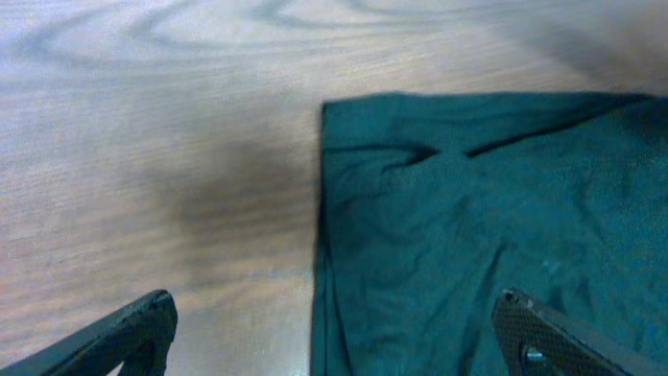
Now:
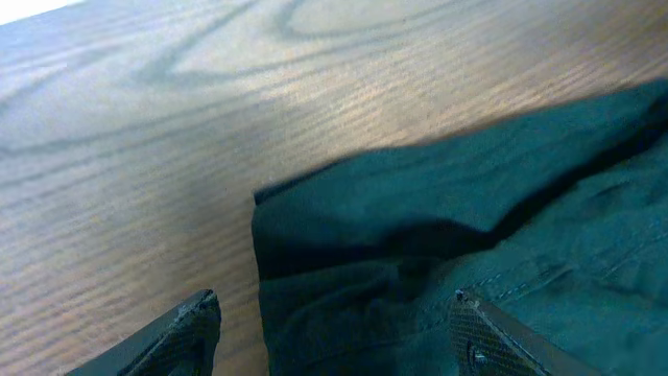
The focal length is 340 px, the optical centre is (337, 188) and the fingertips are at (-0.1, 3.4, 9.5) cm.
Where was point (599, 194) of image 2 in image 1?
[534, 146]
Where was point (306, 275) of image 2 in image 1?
[352, 152]
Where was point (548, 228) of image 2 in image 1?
[497, 156]
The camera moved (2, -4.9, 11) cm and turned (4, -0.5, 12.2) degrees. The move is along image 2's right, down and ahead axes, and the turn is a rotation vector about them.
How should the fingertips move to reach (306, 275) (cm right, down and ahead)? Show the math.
Match in image 1: (352, 152)
Lens distortion: small
Corrected for the turn = (352, 152) rotated by (-4, 0.5, -12.2) degrees = (349, 173)
Parallax in y = 173 - 275 = -102 px
Pixels from centre = 173 - 188 = -15 px
Depth = (focal length × move down - pixels from centre × move ahead) / parallax = (340 × (-4.9) - (-15) × 11) / (-102) = (-1666 - (-165)) / (-102) = -1501 / (-102) = 14.7 cm
Right of the camera = (x - centre x) × depth / focal length = (306 - 337) × 14.7 / 340 = -1.3 cm
Down from the camera = (y - centre y) × depth / focal length = (275 - 188) × 14.7 / 340 = 3.8 cm
From the fingertips = (right, down, depth) - fingertips = (-1.3, 3.8, 14.7) - (-0.1, 3.4, 9.5) = (-1.2, 0.4, 5.2) cm
Between the fingers? no
